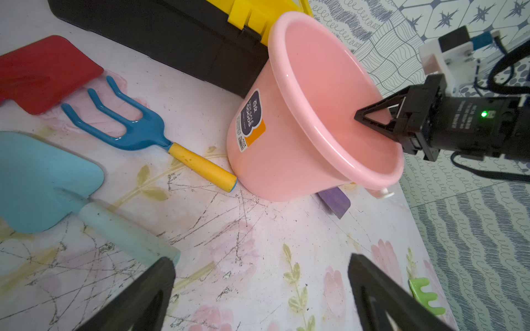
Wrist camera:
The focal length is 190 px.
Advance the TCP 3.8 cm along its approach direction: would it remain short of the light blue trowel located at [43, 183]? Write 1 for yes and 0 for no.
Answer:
1
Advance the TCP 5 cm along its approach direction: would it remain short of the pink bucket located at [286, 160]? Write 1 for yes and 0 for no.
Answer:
1
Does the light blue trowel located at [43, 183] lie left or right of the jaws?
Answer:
left
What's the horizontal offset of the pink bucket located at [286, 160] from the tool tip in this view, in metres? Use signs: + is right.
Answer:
0.028
